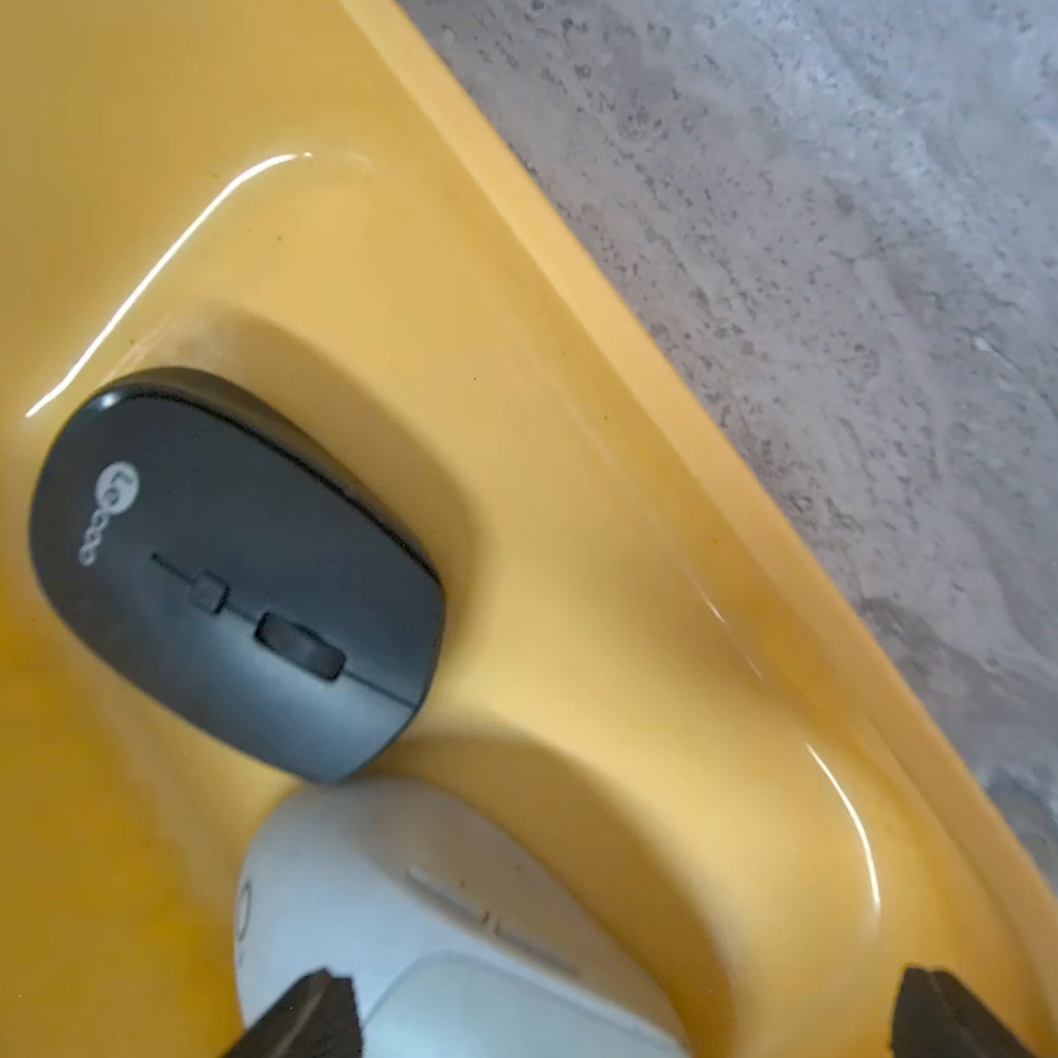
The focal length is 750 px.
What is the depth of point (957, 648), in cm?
14.6
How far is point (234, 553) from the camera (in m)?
0.143
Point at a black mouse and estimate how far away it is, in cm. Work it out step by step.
Pixel: (223, 567)
Edges: (57, 437), (418, 707)
Size in pixels = √((418 - 57)² + (707 - 437)²) = 451 px
True size ≈ 8.6 cm
Distance = focal length · true size / size in pixels = 750 · 8.6 / 451 = 14.3 cm
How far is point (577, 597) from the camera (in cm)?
16.0
